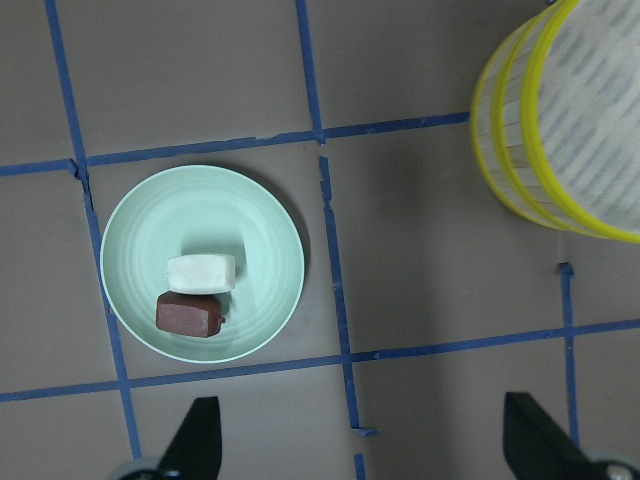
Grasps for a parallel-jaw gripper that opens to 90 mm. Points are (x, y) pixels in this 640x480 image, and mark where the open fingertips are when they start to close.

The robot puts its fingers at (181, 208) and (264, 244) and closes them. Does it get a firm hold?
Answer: No

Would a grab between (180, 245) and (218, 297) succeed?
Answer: Yes

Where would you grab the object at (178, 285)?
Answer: [[203, 239], [207, 298]]

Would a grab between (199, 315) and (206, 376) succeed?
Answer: Yes

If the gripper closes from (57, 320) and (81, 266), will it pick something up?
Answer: No

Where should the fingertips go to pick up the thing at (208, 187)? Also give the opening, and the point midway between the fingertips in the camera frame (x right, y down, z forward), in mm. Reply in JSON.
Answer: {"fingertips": [[202, 370], [206, 319]], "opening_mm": 56, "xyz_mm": [-124, 108, 488]}

